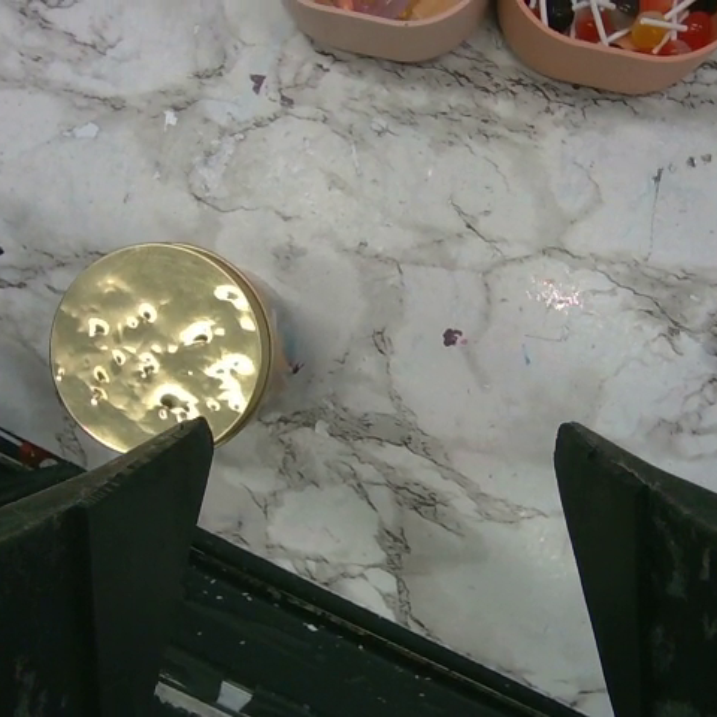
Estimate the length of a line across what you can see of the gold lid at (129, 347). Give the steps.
True span ≈ 8.5 cm
Edge pixels: (52, 355), (269, 335)
Span in the image = sqrt((269 - 52)^2 + (355 - 335)^2) = 218 px
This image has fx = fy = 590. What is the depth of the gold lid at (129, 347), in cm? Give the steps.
Distance = focal length * true span / span in the image = 590 * 8.5 / 218 = 23.0 cm
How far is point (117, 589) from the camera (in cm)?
10.1
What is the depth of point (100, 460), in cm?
29.3
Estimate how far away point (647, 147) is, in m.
0.272
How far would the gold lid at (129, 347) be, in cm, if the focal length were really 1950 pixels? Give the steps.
Distance = focal length * true span / span in the image = 1950 * 8.5 / 218 = 76.0 cm
